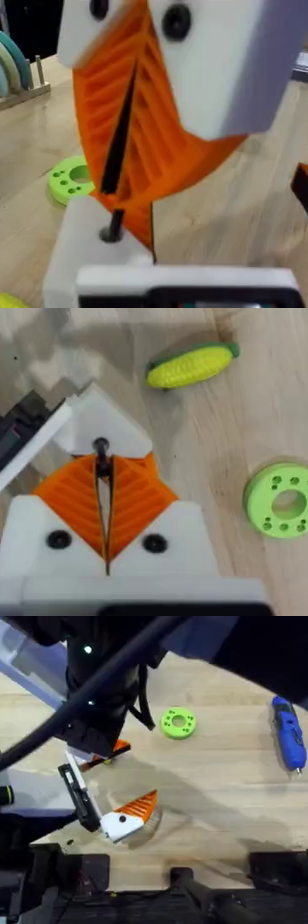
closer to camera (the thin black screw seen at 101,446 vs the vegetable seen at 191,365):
The thin black screw
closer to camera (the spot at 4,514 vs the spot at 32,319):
The spot at 32,319
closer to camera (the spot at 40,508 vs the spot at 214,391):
The spot at 40,508
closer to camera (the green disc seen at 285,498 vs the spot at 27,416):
The spot at 27,416
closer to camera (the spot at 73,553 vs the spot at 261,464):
The spot at 73,553
